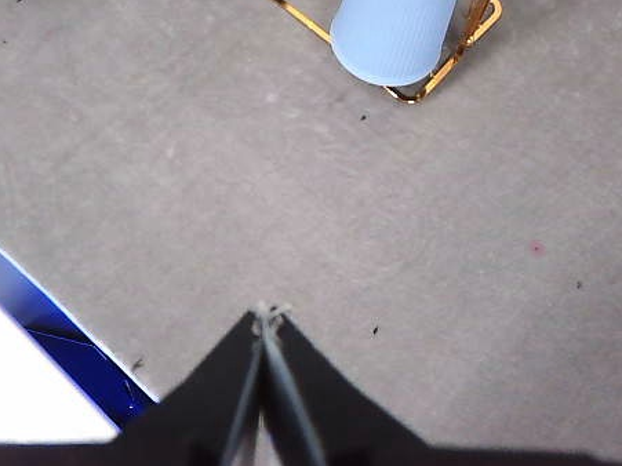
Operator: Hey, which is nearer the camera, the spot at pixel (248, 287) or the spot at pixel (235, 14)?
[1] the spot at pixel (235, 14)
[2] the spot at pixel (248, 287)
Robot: [2] the spot at pixel (248, 287)
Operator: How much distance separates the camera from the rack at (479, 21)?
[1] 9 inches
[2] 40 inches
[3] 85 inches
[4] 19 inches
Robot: [4] 19 inches
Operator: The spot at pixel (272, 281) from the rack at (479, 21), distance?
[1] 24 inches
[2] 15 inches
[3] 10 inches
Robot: [3] 10 inches
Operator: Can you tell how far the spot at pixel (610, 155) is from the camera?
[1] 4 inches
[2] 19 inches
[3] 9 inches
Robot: [2] 19 inches
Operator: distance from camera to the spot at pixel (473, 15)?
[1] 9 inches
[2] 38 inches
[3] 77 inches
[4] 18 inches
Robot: [4] 18 inches
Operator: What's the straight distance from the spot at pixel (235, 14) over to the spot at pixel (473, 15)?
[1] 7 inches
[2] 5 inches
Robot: [1] 7 inches
